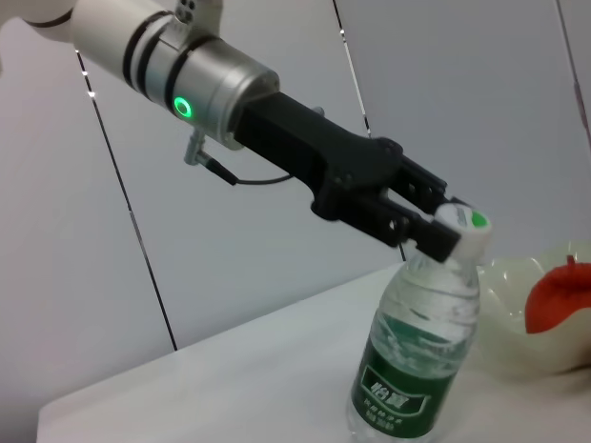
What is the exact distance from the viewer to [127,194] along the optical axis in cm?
84.4

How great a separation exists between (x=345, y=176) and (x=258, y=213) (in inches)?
23.39

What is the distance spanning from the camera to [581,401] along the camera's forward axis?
0.399 meters

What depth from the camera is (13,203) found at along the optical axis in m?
0.789

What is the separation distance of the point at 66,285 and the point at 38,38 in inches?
13.33

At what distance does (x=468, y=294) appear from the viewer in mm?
344

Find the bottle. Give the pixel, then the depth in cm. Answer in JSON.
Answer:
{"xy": [416, 352], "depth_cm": 34.7}

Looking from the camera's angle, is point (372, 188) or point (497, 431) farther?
point (497, 431)

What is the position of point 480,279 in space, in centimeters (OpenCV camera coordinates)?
(18.9, 5.9, 58.8)

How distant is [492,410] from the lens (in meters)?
0.424

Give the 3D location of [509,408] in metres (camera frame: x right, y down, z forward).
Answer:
(0.155, 0.136, 0.419)

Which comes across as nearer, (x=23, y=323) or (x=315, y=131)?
(x=315, y=131)

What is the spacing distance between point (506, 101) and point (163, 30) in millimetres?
472

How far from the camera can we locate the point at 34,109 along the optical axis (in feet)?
2.602

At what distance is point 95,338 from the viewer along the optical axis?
83.2 centimetres

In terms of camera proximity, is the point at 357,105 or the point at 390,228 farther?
the point at 357,105

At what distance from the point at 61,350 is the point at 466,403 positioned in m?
0.589

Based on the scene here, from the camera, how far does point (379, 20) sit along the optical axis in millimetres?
856
